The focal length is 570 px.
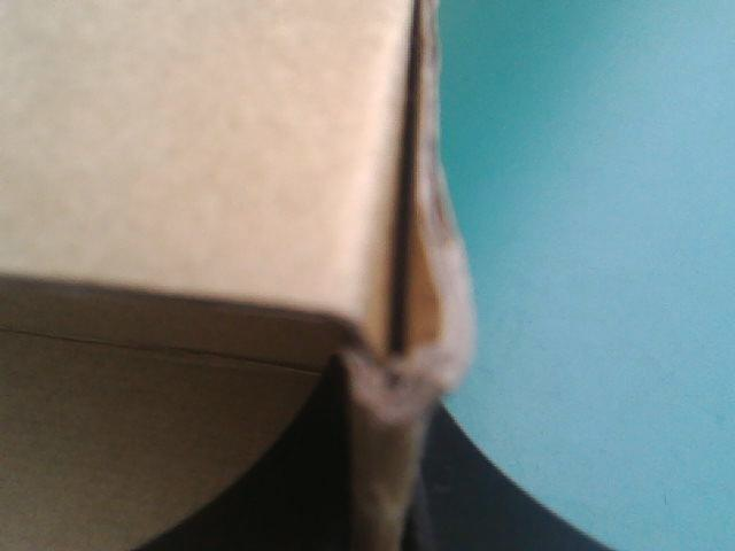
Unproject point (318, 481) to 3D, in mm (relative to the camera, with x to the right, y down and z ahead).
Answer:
(-6, 30, 74)

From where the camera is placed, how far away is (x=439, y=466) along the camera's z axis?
7.9 centimetres

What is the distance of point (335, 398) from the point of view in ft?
0.320

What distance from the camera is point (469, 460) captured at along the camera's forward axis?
80 millimetres

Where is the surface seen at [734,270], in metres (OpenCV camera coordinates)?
(0.144, 0.008, 0.224)

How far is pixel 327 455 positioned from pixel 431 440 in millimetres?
16

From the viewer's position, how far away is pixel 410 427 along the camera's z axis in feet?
0.295

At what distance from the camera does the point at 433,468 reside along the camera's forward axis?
0.256 feet

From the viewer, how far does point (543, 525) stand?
0.065 meters

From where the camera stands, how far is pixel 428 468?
78 mm

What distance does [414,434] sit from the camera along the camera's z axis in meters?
0.088

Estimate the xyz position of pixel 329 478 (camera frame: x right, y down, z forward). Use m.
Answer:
(-0.005, 0.030, 0.075)

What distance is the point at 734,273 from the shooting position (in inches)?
8.81
